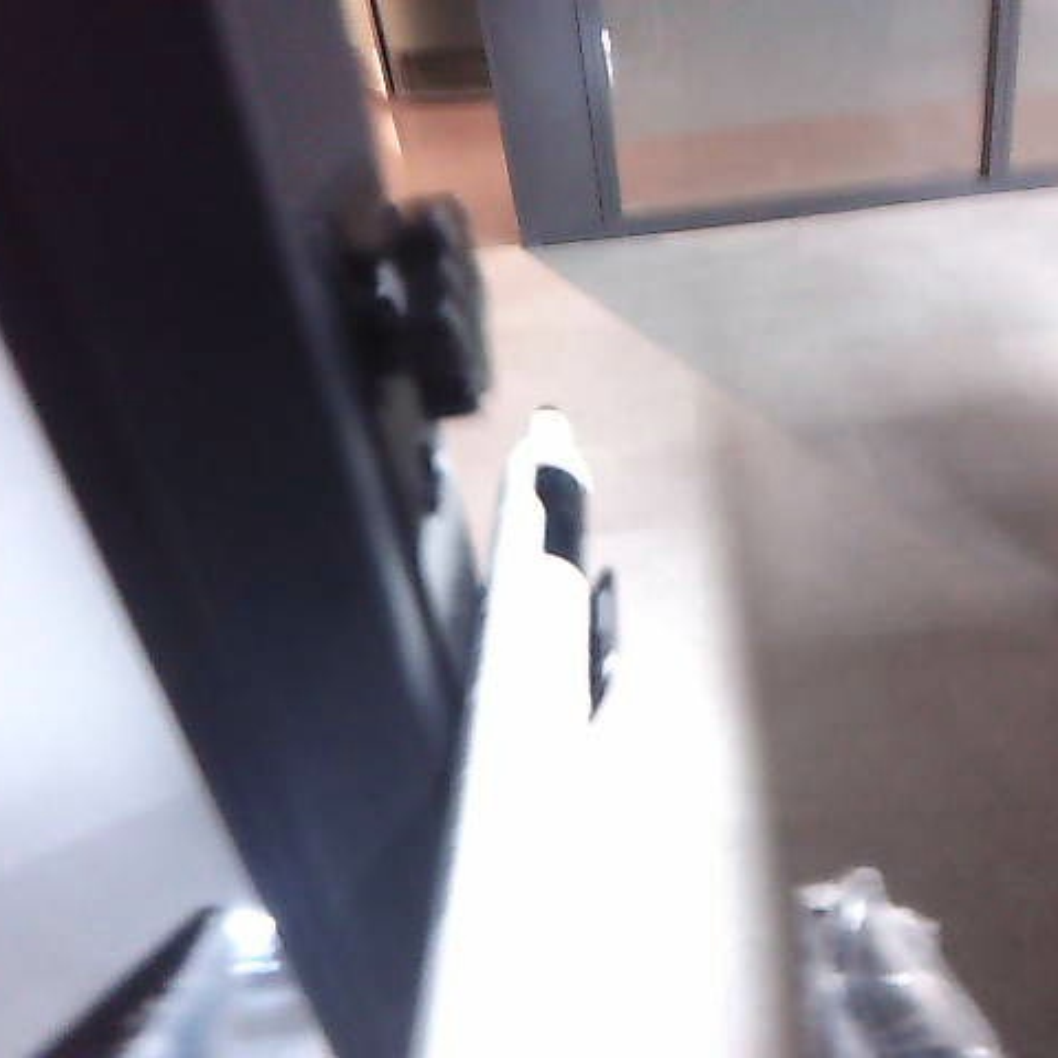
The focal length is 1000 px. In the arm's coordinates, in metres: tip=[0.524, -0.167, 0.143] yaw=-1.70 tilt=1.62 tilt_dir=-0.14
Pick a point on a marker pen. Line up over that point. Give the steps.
Marker pen: pixel (563, 497)
Going straight down, the gripper lands at: (523, 919)
Offset right in the picture ≈ -0.001 m
Offset up in the picture ≈ 0.083 m
Picture right, in the arm's axes = (cos(yaw), sin(yaw)) = (cos(-1.70), sin(-1.70)) = (-0.129, -0.992)
Picture up, in the arm's axes = (-sin(yaw), cos(yaw)) = (0.992, -0.129)
Move = offset right × picture right + offset up × picture up = -0.001 × (-0.129, -0.992) + 0.083 × (0.992, -0.129) = (0.082, -0.010) m
New position = tip + move = (0.524, -0.167) + (0.082, -0.010) = (0.606, -0.177) m
Length of the move = √(0.082² + (-0.010)²) = 0.083 m
Lined up already (within 0.02 m)? 0.083 ≥ 0.02, so no
